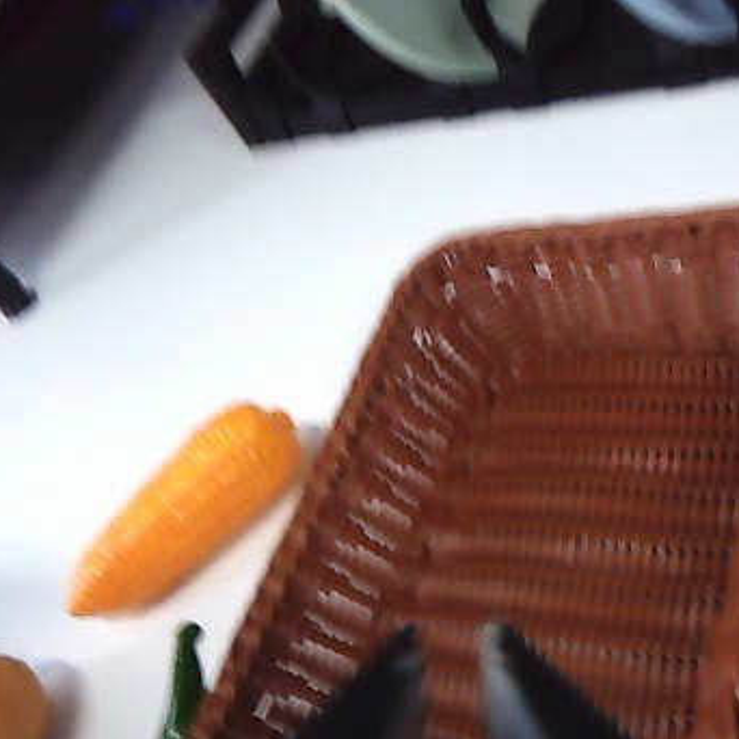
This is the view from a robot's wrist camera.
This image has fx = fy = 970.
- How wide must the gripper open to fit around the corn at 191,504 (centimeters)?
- ~4.8 cm
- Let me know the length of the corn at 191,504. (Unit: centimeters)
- ~13.4 cm
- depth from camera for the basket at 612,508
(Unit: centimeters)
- ~39.0 cm
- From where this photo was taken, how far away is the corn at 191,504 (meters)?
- ~0.444 m
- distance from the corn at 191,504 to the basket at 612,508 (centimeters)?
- ~19.1 cm
